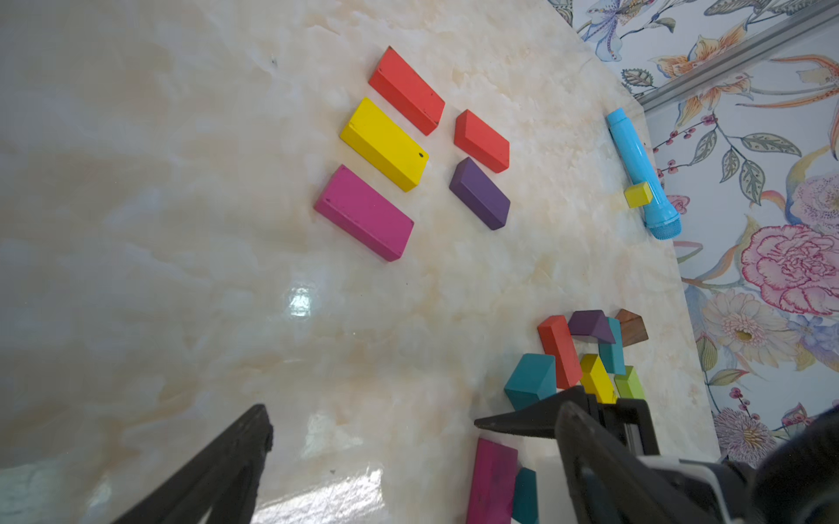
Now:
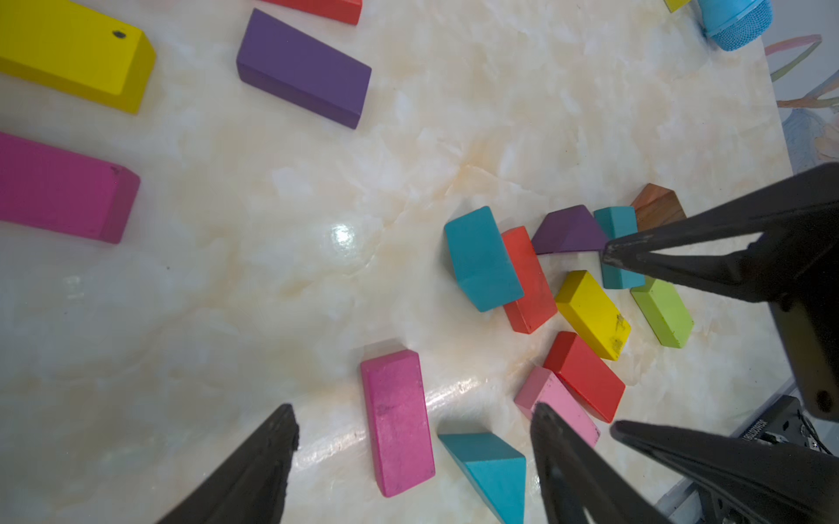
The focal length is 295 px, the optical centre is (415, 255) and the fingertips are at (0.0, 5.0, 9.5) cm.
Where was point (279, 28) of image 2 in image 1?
[477, 169]
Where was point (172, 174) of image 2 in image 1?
[415, 229]
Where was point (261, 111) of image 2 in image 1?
[454, 206]
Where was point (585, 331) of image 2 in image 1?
[597, 396]
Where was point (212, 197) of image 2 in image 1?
[430, 248]
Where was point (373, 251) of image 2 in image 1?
[495, 306]
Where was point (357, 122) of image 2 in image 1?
[498, 228]
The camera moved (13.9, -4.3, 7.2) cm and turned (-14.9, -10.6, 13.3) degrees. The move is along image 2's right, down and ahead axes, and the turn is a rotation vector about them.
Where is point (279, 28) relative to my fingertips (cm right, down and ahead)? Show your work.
Match in image 1: (477, 169)
Lens distortion: small
Corrected for the turn = (477, 169) rotated by (14.9, 10.6, -13.3) degrees = (513, 47)
Shift in x = 513 - 279 = 234 px
Pixels from centre = 513 - 415 = 98 px
Depth = (focal length · move right - pixels from centre · move ahead) / shift = (295 · 13.9 - 98 · 7.2) / 234 = (4100.5 - 705.6) / 234 = 3394.9 / 234 = 14.5 cm
Right of the camera ≈ -6.7 cm
Down from the camera ≈ -10.5 cm
Offset = (right, down, depth) - fingertips = (-6.7, -10.5, 14.5) - (0.0, 5.0, 9.5) = (-6.7, -15.5, 5.0) cm
Is that point where the fingertips would close? no
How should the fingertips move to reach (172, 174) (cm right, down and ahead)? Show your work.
Match in image 1: (415, 229)
Lens distortion: small
Corrected for the turn = (415, 229) rotated by (14.9, 10.6, -13.3) degrees = (456, 142)
Shift in x = 456 - 172 = 284 px
Pixels from centre = 456 - 415 = 41 px
Depth = (focal length · move right - pixels from centre · move ahead) / shift = (295 · 13.9 - 41 · 7.2) / 284 = (4100.5 - 295.2) / 284 = 3805.3 / 284 = 13.4 cm
Right of the camera ≈ -11.1 cm
Down from the camera ≈ -3.5 cm
Offset = (right, down, depth) - fingertips = (-11.1, -3.5, 13.4) - (0.0, 5.0, 9.5) = (-11.1, -8.5, 3.9) cm
Is that point where the fingertips would close? no
